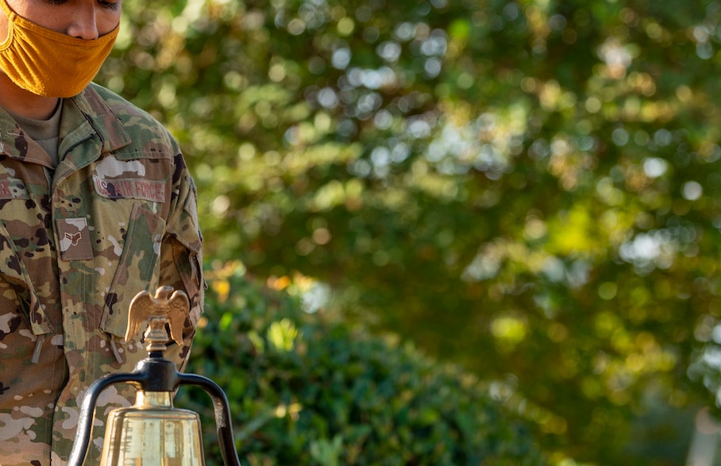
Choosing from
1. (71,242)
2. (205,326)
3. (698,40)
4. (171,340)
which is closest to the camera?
(171,340)

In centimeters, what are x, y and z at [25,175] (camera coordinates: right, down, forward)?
(-57, -10, 557)

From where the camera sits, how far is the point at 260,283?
11.3 metres

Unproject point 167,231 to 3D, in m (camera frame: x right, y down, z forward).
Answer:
(-0.35, 0.00, 6.05)

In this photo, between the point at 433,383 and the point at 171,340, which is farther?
the point at 433,383

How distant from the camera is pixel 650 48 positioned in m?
17.4

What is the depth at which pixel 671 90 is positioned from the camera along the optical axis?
16.9 m

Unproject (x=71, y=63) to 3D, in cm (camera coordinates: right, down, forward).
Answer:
(-47, -28, 535)

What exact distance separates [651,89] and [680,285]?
2.26 metres

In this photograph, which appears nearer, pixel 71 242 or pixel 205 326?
pixel 71 242

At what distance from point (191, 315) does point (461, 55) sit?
38.9 ft

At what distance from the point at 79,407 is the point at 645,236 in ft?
45.1

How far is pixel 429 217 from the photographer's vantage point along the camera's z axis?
1698 centimetres

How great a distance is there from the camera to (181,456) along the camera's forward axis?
179 inches

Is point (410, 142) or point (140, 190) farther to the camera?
point (410, 142)

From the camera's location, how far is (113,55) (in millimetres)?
17841

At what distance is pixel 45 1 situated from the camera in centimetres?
526

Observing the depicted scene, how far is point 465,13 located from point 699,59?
1.23 m

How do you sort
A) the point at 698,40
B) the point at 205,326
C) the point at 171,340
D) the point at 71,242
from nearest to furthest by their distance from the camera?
the point at 171,340
the point at 71,242
the point at 205,326
the point at 698,40

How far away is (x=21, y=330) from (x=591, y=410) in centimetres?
1383

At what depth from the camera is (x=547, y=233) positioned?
1979 centimetres

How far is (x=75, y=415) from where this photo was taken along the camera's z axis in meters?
5.47

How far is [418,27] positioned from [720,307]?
8.26 ft
